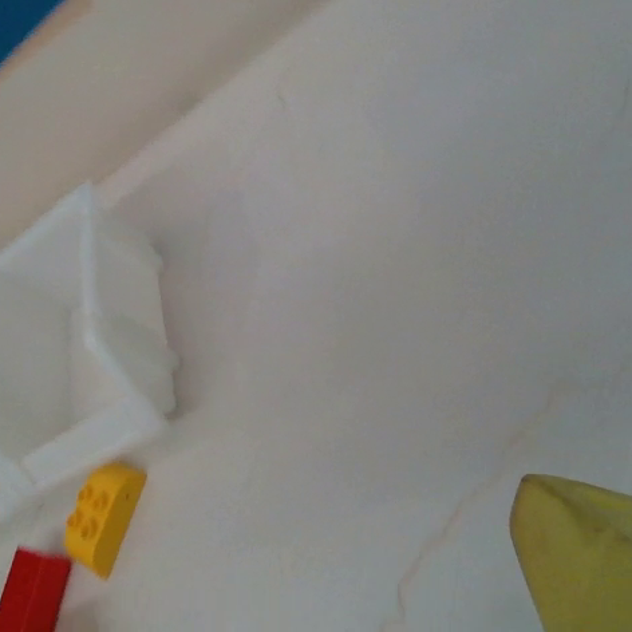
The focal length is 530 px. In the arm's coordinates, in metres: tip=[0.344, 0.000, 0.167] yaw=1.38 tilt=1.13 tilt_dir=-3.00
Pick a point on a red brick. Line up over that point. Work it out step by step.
Red brick: at (35, 595)
Going straight down, the gripper lands at: (481, 572)
Gap right in the picture ~ -0.248 m
Gap up in the picture ~ -0.001 m
Picture right, in the arm's axes = (cos(yaw), sin(yaw)) = (cos(1.38), sin(1.38)) = (0.190, 0.982)
Picture up, in the arm's axes = (-sin(yaw), cos(yaw)) = (-0.982, 0.190)
Move = gap right * picture right + gap up * picture up = -0.248 * (0.190, 0.982) + (-0.001) * (-0.982, 0.190) = (-0.046, -0.244) m
Target = tip + move = (0.344, 0.000) + (-0.046, -0.244) = (0.298, -0.244) m
Length of the move = sqrt((-0.046)**2 + (-0.244)**2) = 0.248 m
Lined up to begin with (within 0.02 m)? 0.248 >= 0.02, so no
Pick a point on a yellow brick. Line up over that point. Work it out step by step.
Yellow brick: at (105, 518)
Going straight down, the gripper lands at: (481, 572)
Gap right in the picture ~ -0.197 m
Gap up in the picture ~ 0.037 m
Picture right, in the arm's axes = (cos(yaw), sin(yaw)) = (cos(1.38), sin(1.38)) = (0.190, 0.982)
Picture up, in the arm's axes = (-sin(yaw), cos(yaw)) = (-0.982, 0.190)
Move = gap right * picture right + gap up * picture up = -0.197 * (0.190, 0.982) + 0.037 * (-0.982, 0.190) = (-0.074, -0.186) m
Target = tip + move = (0.344, 0.000) + (-0.074, -0.186) = (0.270, -0.186) m
Length of the move = sqrt((-0.074)**2 + (-0.186)**2) = 0.200 m
Lined up to begin with (within 0.02 m)? 0.200 >= 0.02, so no
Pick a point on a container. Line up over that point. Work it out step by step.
Container: at (62, 378)
Going straight down, the gripper lands at: (481, 572)
Gap right in the picture ~ -0.271 m
Gap up in the picture ~ 0.146 m
Picture right, in the arm's axes = (cos(yaw), sin(yaw)) = (cos(1.38), sin(1.38)) = (0.190, 0.982)
Picture up, in the arm's axes = (-sin(yaw), cos(yaw)) = (-0.982, 0.190)
Move = gap right * picture right + gap up * picture up = -0.271 * (0.190, 0.982) + 0.146 * (-0.982, 0.190) = (-0.195, -0.238) m
Target = tip + move = (0.344, 0.000) + (-0.195, -0.238) = (0.149, -0.238) m
Length of the move = sqrt((-0.195)**2 + (-0.238)**2) = 0.308 m
Lined up to begin with (within 0.02 m)? 0.308 >= 0.02, so no
